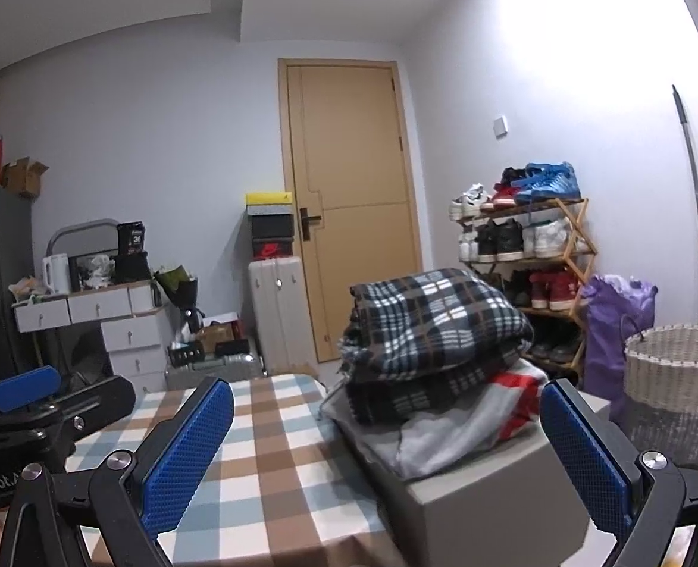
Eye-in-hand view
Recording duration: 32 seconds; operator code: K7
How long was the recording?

32 seconds

Along the viewing direction, how far away is the grey box stool at x=490, y=509? Roughly is fine. Say it as you would aloud.

Thirty-seven centimetres.

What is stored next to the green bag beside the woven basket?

The bag beside the basket is purple, not green.

Need depth of the black-and-white plaid garment at x=437, y=325 from the camera. Roughly is fine. Say it as you would aloud.

Forty-four centimetres.

Looking at this photo, what's the depth of the woven laundry basket at x=696, y=385? Roughly is fine. Say it as you would aloud.

Fifty-one centimetres.

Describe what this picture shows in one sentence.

A robot gripper with blue pads faces a room with a checked cloth, a folded plaid item on a grey block-shaped piece, a shoe rack, a suitcase and a wooden door.

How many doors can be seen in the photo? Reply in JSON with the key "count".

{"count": 1}

